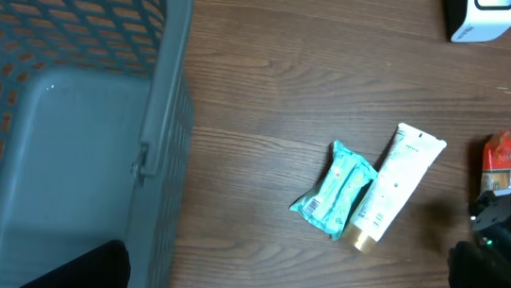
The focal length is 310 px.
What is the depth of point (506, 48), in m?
0.539
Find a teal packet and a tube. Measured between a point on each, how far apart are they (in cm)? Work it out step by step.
Teal packet: at (322, 206), depth ≈ 44.3 cm
Tube: at (417, 147), depth ≈ 46.3 cm
Offset across the image ≈ 16.8 cm
Depth offset = 46.3 − 44.3 = 2.0 cm
Total distance = √(offset across the image² + depth offset²) = √(16.8² + 2.0²) = 16.9 cm
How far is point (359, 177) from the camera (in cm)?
44.9
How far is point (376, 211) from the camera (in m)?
0.435
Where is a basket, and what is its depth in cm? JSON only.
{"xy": [88, 102], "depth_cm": 45.1}
